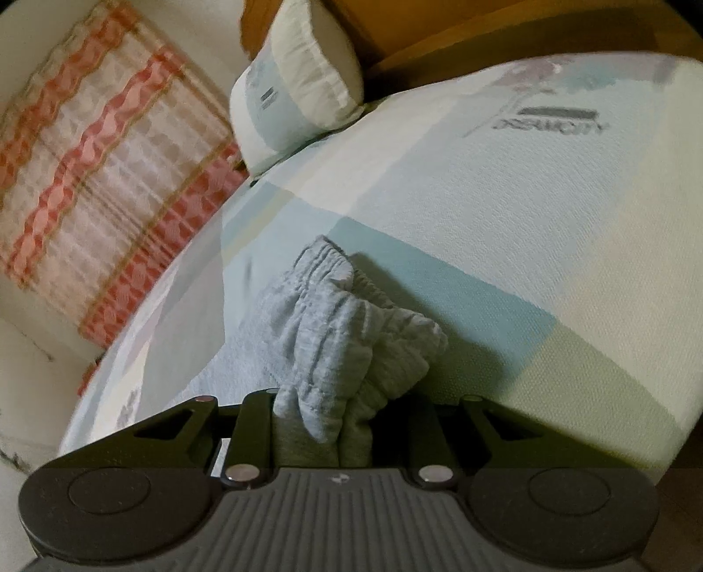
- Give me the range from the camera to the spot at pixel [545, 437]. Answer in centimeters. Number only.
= 6
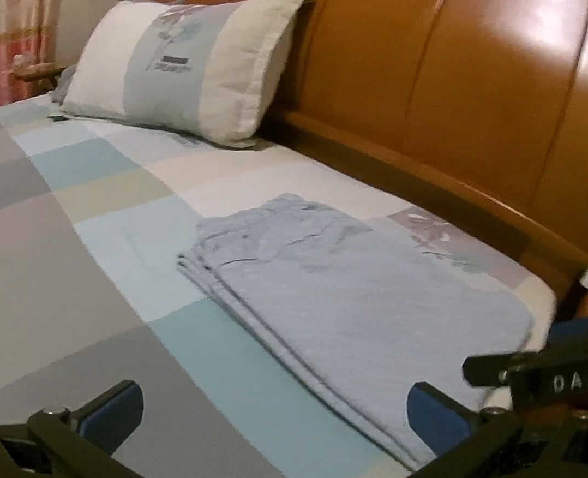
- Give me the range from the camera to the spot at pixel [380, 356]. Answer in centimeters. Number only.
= 32
